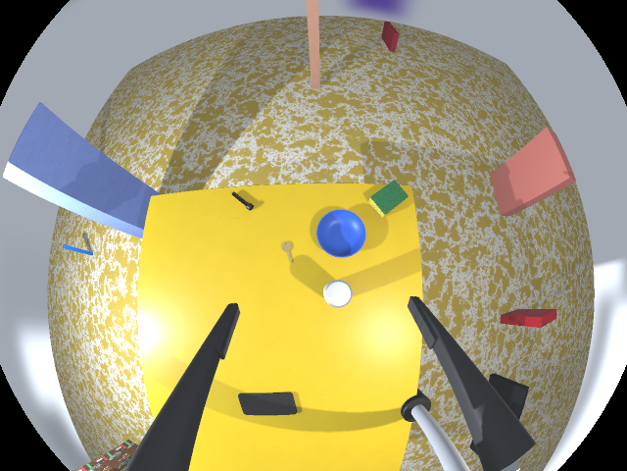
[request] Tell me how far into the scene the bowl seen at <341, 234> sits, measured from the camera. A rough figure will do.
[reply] 535 mm.
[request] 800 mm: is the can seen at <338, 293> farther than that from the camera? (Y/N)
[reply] N.
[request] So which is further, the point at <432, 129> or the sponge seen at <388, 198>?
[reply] The point at <432, 129>.
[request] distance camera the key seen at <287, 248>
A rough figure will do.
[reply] 531 mm.
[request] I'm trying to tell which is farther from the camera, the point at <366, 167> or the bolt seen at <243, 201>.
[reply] The point at <366, 167>.
